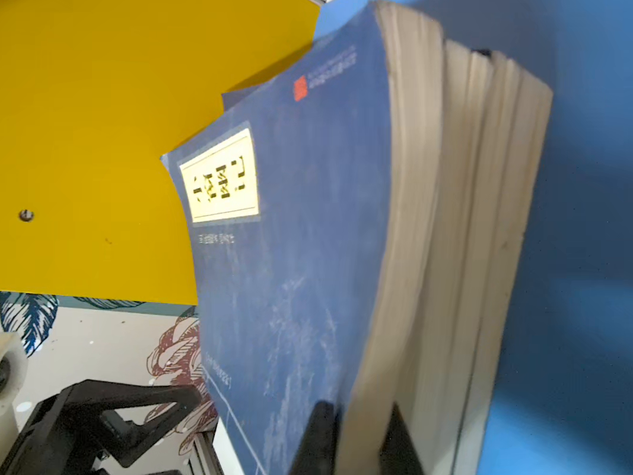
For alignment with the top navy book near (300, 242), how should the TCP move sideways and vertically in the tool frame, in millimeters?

Left: 15 mm, up: 22 mm.

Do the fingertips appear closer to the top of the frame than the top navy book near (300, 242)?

No.

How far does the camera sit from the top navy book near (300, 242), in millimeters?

118 mm.

